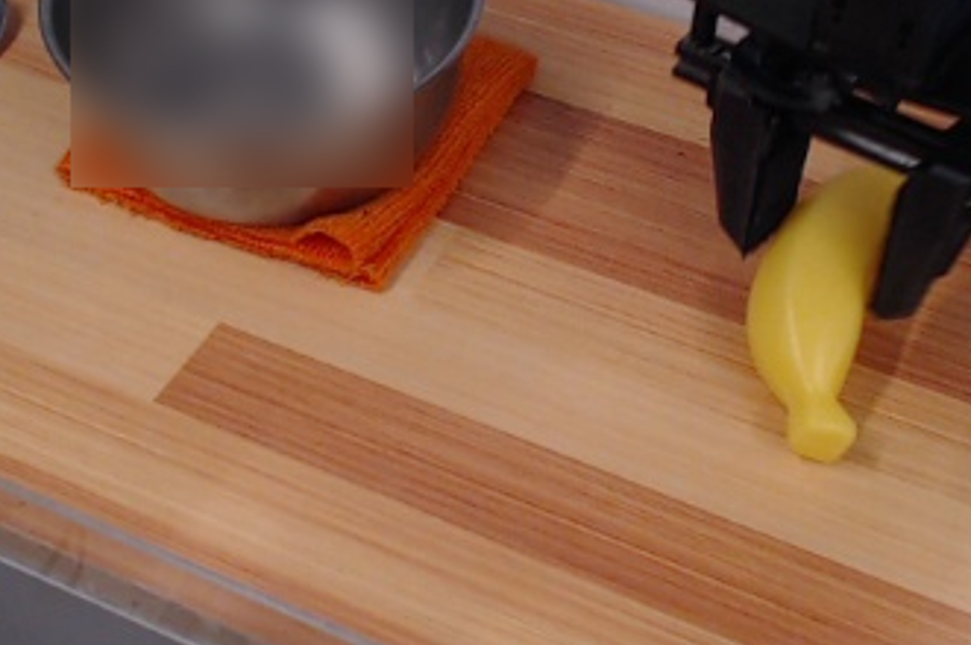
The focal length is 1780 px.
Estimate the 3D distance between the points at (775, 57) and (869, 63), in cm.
3.0
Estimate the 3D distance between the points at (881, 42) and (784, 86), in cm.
3.7
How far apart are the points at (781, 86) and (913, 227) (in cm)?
4.7
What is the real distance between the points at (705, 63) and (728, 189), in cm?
3.2
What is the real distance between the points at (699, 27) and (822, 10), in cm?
4.4
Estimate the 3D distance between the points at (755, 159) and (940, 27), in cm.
6.0
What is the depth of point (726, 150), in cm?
43.8
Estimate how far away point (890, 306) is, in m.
0.434
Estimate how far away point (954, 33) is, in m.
0.404
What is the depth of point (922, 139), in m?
0.415
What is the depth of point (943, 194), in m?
0.404
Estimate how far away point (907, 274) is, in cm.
42.4
